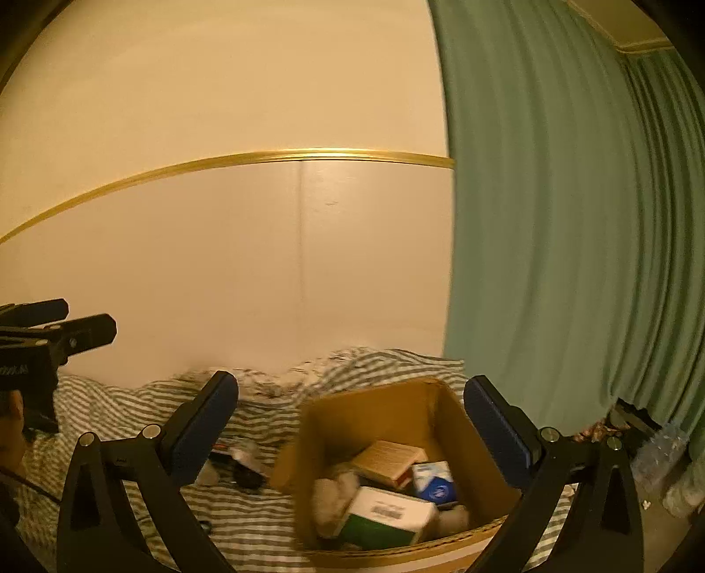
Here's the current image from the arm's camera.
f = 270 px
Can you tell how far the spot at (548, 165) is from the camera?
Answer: About 44.1 cm from the camera.
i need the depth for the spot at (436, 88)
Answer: Its depth is about 44.0 cm.
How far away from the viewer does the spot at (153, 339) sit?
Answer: Its depth is about 47.4 cm.
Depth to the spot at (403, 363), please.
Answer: About 48.0 cm.
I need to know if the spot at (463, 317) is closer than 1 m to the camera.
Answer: Yes
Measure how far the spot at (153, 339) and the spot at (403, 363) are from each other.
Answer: Roughly 52.4 cm.
